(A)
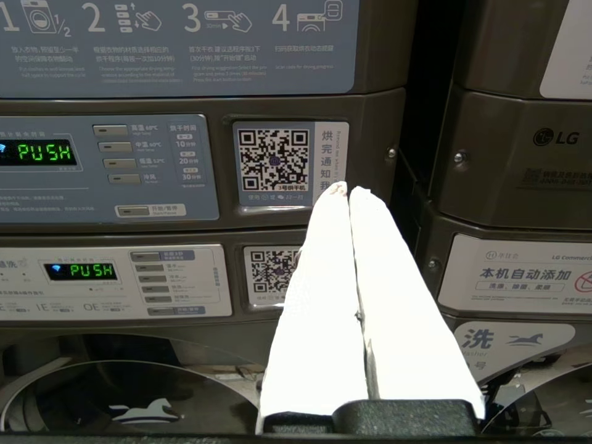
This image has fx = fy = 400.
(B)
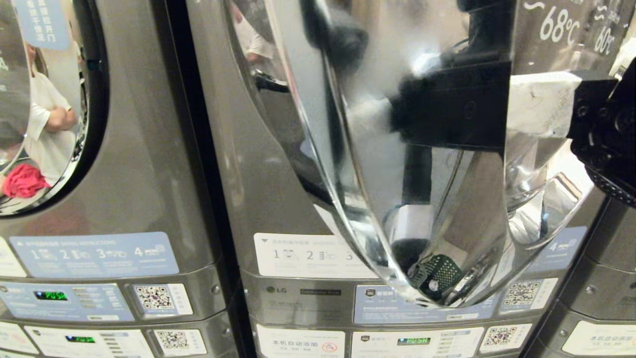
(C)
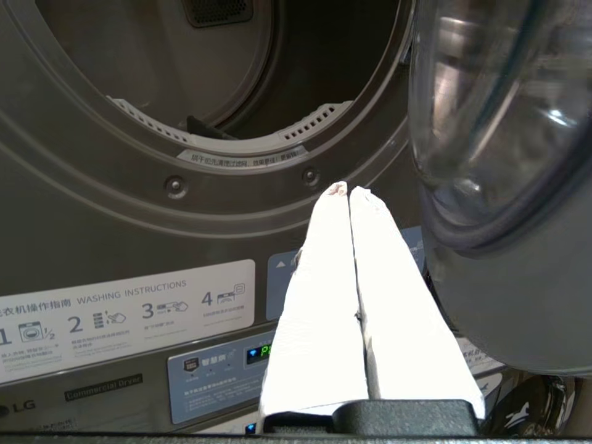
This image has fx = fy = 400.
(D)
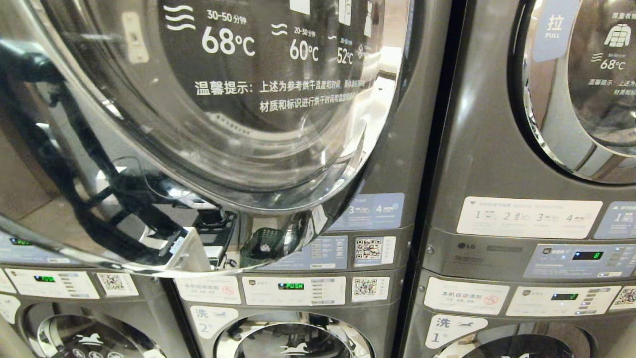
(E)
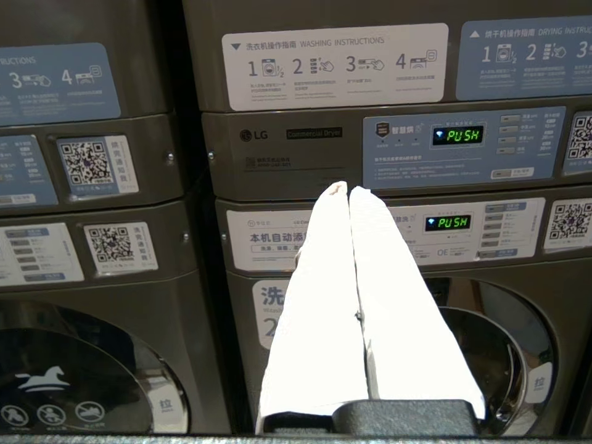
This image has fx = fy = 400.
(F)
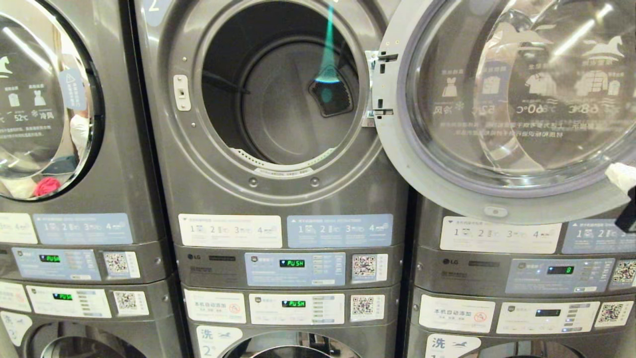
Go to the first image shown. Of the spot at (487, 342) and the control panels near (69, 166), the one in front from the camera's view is the control panels near (69, 166).
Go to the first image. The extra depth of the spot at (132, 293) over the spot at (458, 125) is 7.2 cm.
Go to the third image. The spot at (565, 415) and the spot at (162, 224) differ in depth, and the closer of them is the spot at (162, 224).
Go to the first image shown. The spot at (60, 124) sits 33.1 cm from the camera.
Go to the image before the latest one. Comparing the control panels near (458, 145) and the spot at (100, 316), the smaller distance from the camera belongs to the control panels near (458, 145).
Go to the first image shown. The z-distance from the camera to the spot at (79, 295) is 44.3 cm.
